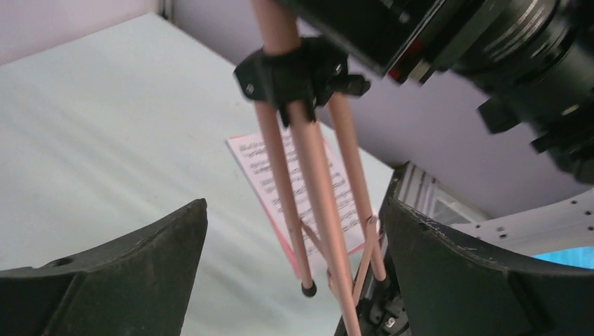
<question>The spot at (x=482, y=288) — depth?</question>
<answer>7.1 centimeters</answer>
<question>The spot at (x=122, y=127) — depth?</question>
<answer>52.2 centimeters</answer>
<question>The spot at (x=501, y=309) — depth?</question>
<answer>6.4 centimeters</answer>
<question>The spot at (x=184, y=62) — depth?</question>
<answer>66.8 centimeters</answer>
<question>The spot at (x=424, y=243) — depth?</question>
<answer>10.3 centimeters</answer>
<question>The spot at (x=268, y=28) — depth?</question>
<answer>13.4 centimeters</answer>
